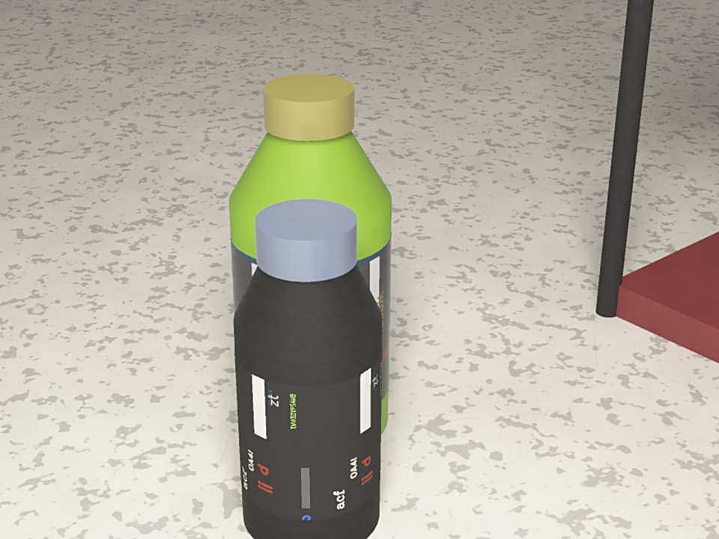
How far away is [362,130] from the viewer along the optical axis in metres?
0.732

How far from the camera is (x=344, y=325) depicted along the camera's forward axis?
1.149 ft

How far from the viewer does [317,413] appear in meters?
0.356

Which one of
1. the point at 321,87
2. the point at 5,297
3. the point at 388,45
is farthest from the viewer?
the point at 388,45

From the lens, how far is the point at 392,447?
1.426ft

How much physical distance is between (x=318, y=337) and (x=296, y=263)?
0.075ft

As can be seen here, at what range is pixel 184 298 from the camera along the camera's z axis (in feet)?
1.761

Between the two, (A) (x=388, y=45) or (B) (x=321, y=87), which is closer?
(B) (x=321, y=87)

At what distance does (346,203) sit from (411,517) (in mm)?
106

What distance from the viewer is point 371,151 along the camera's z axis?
700mm

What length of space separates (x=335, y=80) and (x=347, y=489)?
135 mm

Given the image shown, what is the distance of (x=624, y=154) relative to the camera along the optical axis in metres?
0.488

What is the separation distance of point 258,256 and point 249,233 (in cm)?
4.5

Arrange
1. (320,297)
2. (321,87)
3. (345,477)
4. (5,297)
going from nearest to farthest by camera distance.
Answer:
(320,297) < (345,477) < (321,87) < (5,297)

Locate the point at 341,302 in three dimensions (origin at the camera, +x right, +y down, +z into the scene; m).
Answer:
(-0.005, 0.009, 0.350)

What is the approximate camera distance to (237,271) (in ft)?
1.345

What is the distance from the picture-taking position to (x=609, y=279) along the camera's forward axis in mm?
514

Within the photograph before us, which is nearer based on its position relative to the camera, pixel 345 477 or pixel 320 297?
pixel 320 297

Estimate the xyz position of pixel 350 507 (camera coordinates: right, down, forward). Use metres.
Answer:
(-0.003, 0.074, 0.377)

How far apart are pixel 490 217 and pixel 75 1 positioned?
0.536 m

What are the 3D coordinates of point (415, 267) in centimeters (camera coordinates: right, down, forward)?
(2.6, -0.1, 56.5)

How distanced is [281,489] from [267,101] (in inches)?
4.87

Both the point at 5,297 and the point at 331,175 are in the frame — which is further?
the point at 5,297
